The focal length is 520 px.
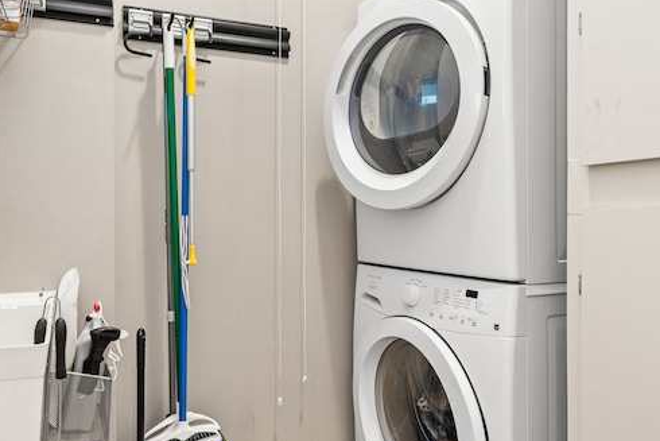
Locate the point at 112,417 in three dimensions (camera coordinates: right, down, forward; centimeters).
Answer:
(-58, 53, 139)

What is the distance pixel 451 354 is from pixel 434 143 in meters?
0.52

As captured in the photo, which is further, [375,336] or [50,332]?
[375,336]

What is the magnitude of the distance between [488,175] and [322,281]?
2.38 feet

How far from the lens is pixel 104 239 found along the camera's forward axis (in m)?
1.35

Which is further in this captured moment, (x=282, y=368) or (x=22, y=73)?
(x=282, y=368)

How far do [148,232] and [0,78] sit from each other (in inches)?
21.4

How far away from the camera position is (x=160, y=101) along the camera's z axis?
149 centimetres

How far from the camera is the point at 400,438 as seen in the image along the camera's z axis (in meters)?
1.50

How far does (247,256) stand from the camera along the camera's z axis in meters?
1.62

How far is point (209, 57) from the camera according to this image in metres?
1.56

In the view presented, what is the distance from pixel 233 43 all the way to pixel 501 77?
0.82m

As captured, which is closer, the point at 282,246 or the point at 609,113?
the point at 609,113

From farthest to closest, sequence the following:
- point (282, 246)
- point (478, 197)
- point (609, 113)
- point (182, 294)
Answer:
point (282, 246), point (182, 294), point (478, 197), point (609, 113)

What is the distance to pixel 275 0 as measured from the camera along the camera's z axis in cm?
165

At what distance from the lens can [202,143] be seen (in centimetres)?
156

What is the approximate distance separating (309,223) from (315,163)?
0.19 m

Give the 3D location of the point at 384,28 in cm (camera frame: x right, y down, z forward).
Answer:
(14, -51, 141)

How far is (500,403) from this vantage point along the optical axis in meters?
1.14

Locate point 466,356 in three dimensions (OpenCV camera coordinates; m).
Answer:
(0.31, 0.31, 1.21)

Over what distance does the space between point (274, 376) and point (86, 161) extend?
86 centimetres

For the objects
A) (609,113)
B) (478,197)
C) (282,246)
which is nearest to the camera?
(609,113)

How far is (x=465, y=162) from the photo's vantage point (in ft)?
3.98
